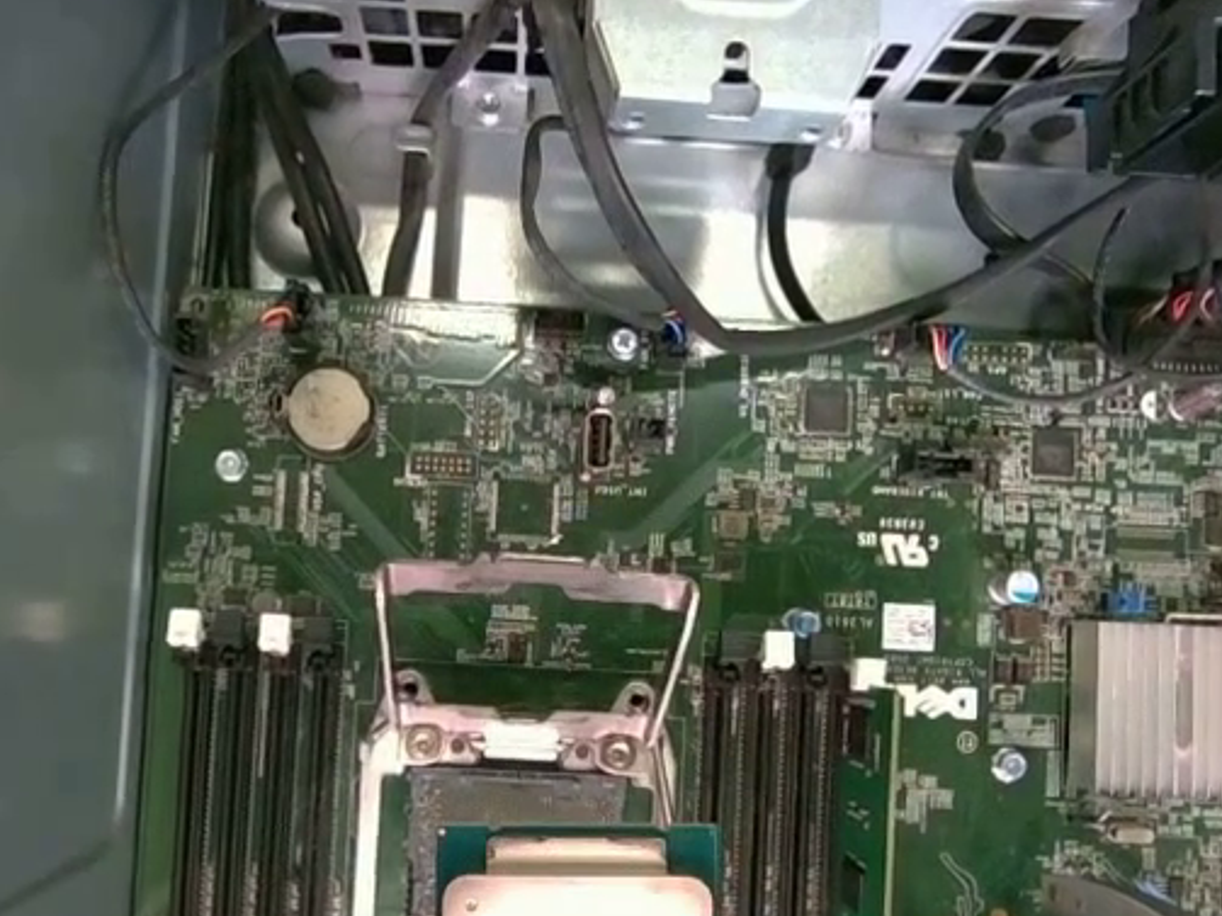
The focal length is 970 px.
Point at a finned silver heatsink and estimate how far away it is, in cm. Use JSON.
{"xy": [1169, 705], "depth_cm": 22.7}
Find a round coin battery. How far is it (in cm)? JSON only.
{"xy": [329, 409], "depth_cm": 23.1}
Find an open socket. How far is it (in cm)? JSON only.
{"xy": [530, 790], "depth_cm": 23.0}
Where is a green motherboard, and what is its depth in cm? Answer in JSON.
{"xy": [912, 465], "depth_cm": 23.6}
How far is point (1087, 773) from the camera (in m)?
0.228
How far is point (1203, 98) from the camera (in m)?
0.170
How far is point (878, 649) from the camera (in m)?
0.237
